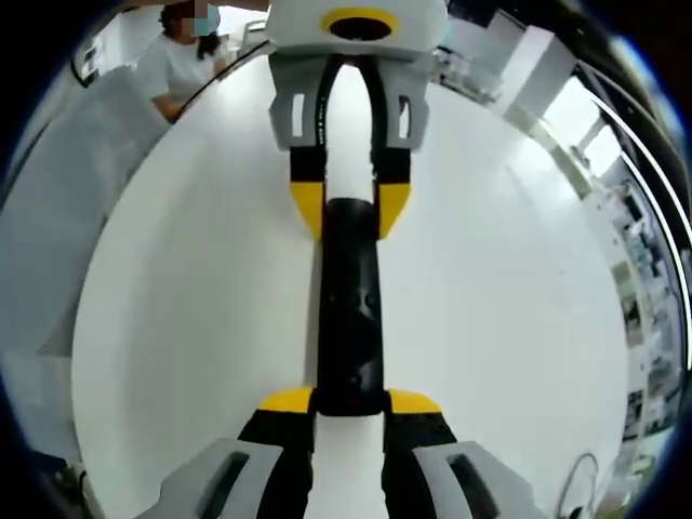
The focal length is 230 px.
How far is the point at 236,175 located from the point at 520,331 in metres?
0.325

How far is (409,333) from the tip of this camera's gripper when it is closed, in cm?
4.9

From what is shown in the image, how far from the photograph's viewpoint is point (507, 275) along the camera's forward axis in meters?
0.208

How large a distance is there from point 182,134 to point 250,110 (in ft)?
0.334

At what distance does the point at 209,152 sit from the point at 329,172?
0.141 metres

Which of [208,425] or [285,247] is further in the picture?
[285,247]

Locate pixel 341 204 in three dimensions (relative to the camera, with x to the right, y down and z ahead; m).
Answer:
(-0.005, -0.052, 0.160)

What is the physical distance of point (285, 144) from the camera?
118mm

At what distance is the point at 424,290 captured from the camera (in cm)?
17.7

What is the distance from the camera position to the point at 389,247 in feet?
0.611

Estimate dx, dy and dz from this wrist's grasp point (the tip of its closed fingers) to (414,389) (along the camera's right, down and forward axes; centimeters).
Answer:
(3.6, 2.5, 1.6)

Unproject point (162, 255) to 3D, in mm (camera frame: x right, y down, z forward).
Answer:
(-150, -17, 142)

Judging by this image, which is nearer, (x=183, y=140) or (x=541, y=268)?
(x=183, y=140)

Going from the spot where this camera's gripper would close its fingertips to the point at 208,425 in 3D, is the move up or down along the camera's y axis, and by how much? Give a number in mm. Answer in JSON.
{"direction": "down", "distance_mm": 42}

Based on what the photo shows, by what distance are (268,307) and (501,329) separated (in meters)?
0.204

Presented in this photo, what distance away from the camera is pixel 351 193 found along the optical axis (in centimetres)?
20.2

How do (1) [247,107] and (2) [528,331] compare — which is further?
(1) [247,107]

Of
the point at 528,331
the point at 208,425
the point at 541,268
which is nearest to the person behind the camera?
the point at 208,425

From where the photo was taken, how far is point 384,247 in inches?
7.29

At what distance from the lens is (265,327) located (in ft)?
0.465

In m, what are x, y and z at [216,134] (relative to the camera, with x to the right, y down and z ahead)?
(-0.161, -0.175, 0.208)

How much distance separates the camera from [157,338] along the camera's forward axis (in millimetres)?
118

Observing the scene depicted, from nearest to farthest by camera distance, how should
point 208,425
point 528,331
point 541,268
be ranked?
1. point 208,425
2. point 528,331
3. point 541,268

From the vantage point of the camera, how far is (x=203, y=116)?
8.78 inches

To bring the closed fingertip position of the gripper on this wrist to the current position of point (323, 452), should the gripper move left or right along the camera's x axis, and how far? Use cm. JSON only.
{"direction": "left", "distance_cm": 2.7}

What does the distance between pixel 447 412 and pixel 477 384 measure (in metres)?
0.037

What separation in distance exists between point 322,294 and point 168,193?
190mm
